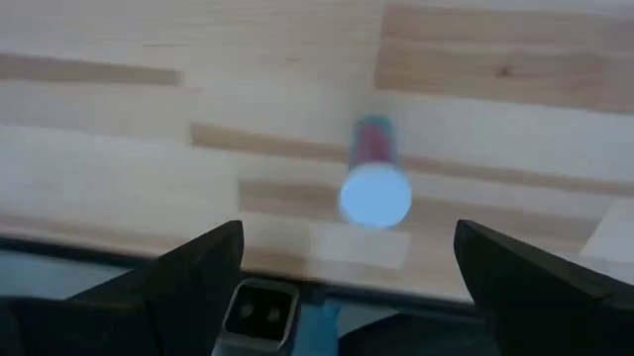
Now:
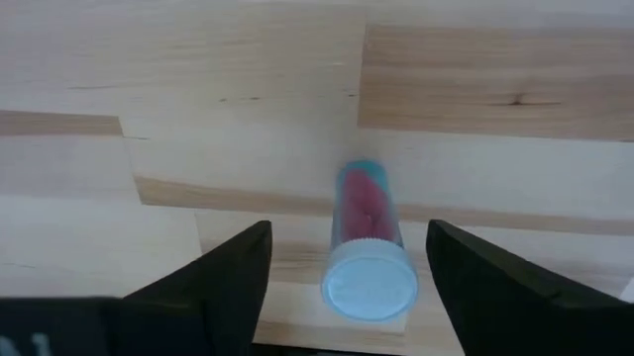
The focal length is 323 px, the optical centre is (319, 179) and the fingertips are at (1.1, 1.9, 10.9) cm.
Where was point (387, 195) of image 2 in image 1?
[394, 145]
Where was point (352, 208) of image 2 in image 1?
[363, 153]
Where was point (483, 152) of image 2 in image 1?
[475, 114]
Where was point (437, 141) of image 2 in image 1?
[438, 103]
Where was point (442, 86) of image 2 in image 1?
[444, 56]
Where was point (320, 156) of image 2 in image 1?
[341, 111]
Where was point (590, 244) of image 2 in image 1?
[559, 199]
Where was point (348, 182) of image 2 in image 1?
[361, 132]
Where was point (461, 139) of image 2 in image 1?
[457, 102]
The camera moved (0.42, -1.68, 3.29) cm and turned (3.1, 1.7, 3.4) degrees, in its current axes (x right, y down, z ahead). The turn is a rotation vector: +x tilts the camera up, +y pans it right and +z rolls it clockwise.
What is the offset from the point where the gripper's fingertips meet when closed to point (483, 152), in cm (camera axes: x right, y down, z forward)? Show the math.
In image 1: (475, 114)
Lens distortion: small
Corrected for the turn = (475, 114) rotated by (-3.1, -1.7, -3.4) degrees = (458, 124)
Disparity in y = 124 - 152 = -28 px
Pixels from centre = 124 - 179 = -55 px
Depth = (focal length * move down - pixels from centre * move ahead) / disparity = (323 * (-1.68) - (-55) * 3.29) / (-28) = (-542.64 - (-180.95)) / (-28) = -361.69 / (-28) = 12.9 cm
Right of the camera = (x - centre x) * depth / focal length = (483 - 319) * 12.9 / 323 = 6.5 cm
Down from the camera = (y - centre y) * depth / focal length = (152 - 179) * 12.9 / 323 = -1.1 cm
From the fingertips = (right, down, depth) - fingertips = (6.5, -1.1, 12.9) - (1.1, 1.9, 10.9) = (5.4, -3.0, 2.0) cm
Is that point where the fingertips would close? no
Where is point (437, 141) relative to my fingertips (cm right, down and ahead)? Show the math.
In image 1: (438, 103)
Lens distortion: small
Corrected for the turn = (438, 103) rotated by (-3.1, -1.7, -3.4) degrees = (422, 115)
Disparity in y = 115 - 141 = -26 px
Pixels from centre = 115 - 179 = -64 px
Depth = (focal length * move down - pixels from centre * move ahead) / disparity = (323 * (-1.68) - (-64) * 3.29) / (-26) = (-542.64 - (-210.56)) / (-26) = -332.08 / (-26) = 12.8 cm
Right of the camera = (x - centre x) * depth / focal length = (437 - 319) * 12.8 / 323 = 4.7 cm
Down from the camera = (y - centre y) * depth / focal length = (141 - 179) * 12.8 / 323 = -1.5 cm
From the fingertips = (right, down, depth) - fingertips = (4.7, -1.5, 12.8) - (1.1, 1.9, 10.9) = (3.6, -3.4, 1.9) cm
Is that point where the fingertips would close? no
